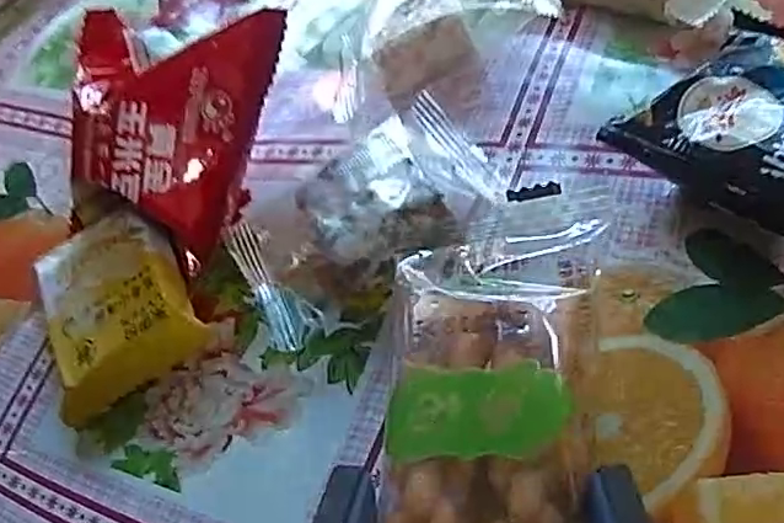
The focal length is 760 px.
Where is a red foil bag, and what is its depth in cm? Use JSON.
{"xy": [171, 129], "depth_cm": 18.2}
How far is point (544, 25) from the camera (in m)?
0.23
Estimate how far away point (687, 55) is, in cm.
20.1
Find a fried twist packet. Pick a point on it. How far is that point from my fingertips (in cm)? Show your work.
Where the fingertips would meet: at (480, 510), depth ≈ 12.9 cm
Fried twist packet: at (478, 437), depth ≈ 11.9 cm
Forward = object depth - fingertip depth = 11.9 - 12.9 = -1.0 cm
Right of the fingertips ≈ 0.0 cm
Down from the fingertips ≈ -1.5 cm
Total distance = √(forward² + right² + down²) = √((-1.0)² + 0.0² + (-1.5)²) = 1.8 cm
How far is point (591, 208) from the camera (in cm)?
17.8
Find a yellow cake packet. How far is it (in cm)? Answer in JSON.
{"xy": [116, 314], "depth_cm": 18.2}
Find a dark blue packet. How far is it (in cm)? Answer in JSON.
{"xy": [779, 142], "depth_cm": 15.1}
